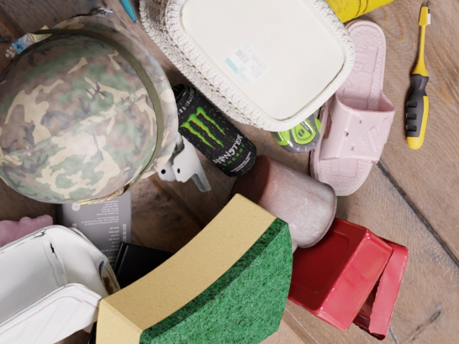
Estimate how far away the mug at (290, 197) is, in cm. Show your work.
Edge pixels: (252, 165), (327, 231)
Actual size across the line of sight ≈ 12.6 cm
Apparent size = √((327 − 252)² + (231 − 165)²) = 100 px
Focal length ≈ 770 px
Depth = focal length × actual size ÷ apparent size = 770 × 12.6 ÷ 100 = 97.0 cm
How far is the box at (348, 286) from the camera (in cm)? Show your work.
Edge pixels: (292, 260), (399, 291)
Actual size across the line of sight ≈ 14.2 cm
Apparent size = √((399 − 292)² + (291 − 260)²) = 111 px
Depth = focal length × actual size ÷ apparent size = 770 × 14.2 ÷ 111 = 98.5 cm
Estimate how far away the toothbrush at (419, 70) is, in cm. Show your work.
Edge pixels: (420, 8), (417, 149)
Actual size across the line of sight ≈ 19.6 cm
Apparent size = √((420 − 417)² + (149 − 8)²) = 141 px
Depth = focal length × actual size ÷ apparent size = 770 × 19.6 ÷ 141 = 107.0 cm
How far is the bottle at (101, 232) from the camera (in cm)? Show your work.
Edge pixels: (112, 197), (113, 270)
Actual size across the line of sight ≈ 8.7 cm
Apparent size = √((113 − 112)² + (270 − 197)²) = 73 px
Depth = focal length × actual size ÷ apparent size = 770 × 8.7 ÷ 73 = 91.8 cm
